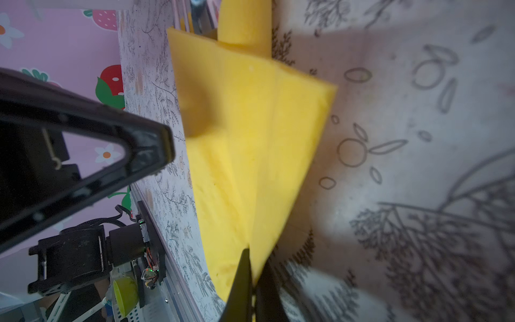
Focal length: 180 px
(1) What's the along-axis gap between the gripper tips and the yellow napkin seen at x=254, y=108, in cm?
Solution: 1.0 centimeters.
(2) Lining up with the yellow napkin seen at x=254, y=108 — what's the left/right and up/down move for the gripper, in cm?
Solution: 0.1 centimeters to the right / 7.2 centimeters up.
